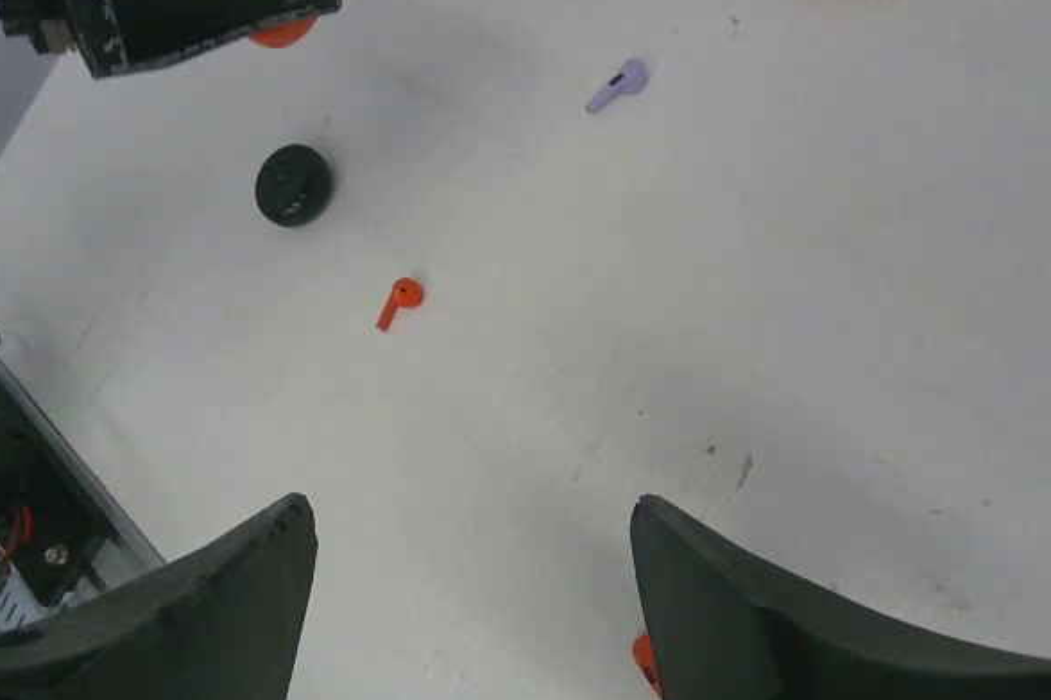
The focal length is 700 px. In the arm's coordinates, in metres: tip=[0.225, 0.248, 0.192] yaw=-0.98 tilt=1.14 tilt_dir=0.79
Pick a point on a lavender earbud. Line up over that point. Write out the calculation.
Lavender earbud: pixel (631, 79)
Where the gripper would land: (639, 544)
Error right in the picture ≈ 0.011 m
Error up in the picture ≈ 0.223 m
Picture right, in the arm's axes = (cos(yaw), sin(yaw)) = (cos(-0.98), sin(-0.98)) = (0.557, -0.830)
Picture up, in the arm's axes = (-sin(yaw), cos(yaw)) = (0.830, 0.557)
Move = error right × picture right + error up × picture up = 0.011 × (0.557, -0.830) + 0.223 × (0.830, 0.557) = (0.191, 0.115) m
New position = tip + move = (0.225, 0.248) + (0.191, 0.115) = (0.416, 0.363) m
Distance to move = √(0.191² + 0.115²) = 0.223 m
Lined up before moving (within 0.02 m)? 0.223 ≥ 0.02, so no
